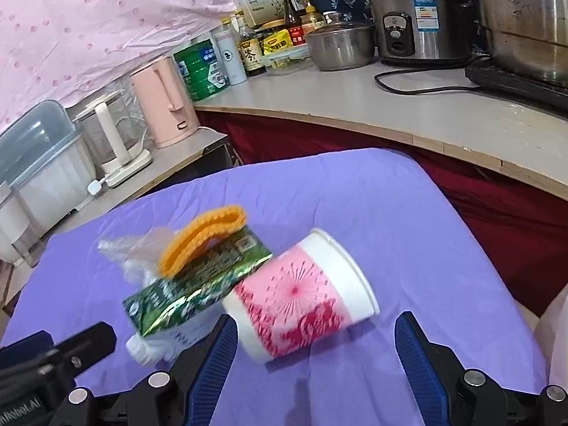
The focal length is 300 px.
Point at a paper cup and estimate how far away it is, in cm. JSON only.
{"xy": [310, 291], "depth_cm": 17.8}
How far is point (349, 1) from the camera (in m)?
0.820
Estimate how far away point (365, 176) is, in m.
0.339
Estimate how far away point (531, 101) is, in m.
0.362
